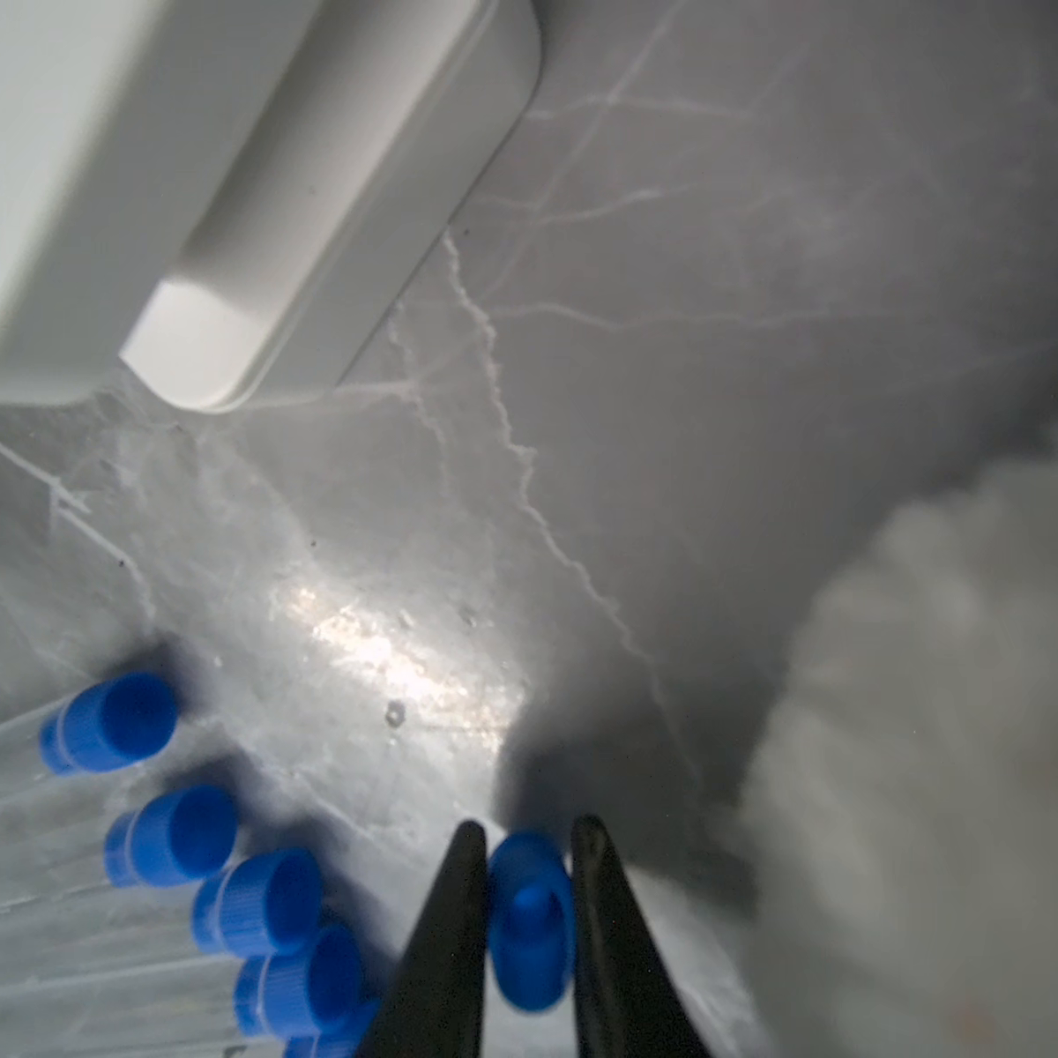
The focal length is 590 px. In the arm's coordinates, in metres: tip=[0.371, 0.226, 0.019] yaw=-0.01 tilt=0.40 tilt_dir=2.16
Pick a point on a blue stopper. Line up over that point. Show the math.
Blue stopper: at (529, 927)
Spot straight below the gripper: (516, 854)
Offset right in the image ≈ 0.003 m
Offset up in the image ≈ -0.009 m
Image right, in the arm's axes = (cos(yaw), sin(yaw)) = (cos(-0.01), sin(-0.01)) = (1.000, -0.010)
Image up, in the arm's axes = (-sin(yaw), cos(yaw)) = (0.010, 1.000)
Move = offset right * image right + offset up * image up = 0.003 * (1.000, -0.010) + (-0.009) * (0.010, 1.000) = (0.003, -0.009) m
Target = tip + move = (0.371, 0.226) + (0.003, -0.009) = (0.374, 0.217) m
Distance to move = sqrt(0.003^2 + (-0.009)^2) = 0.009 m
Lined up before moving (within 0.02 m)? 0.009 < 0.02, so yes
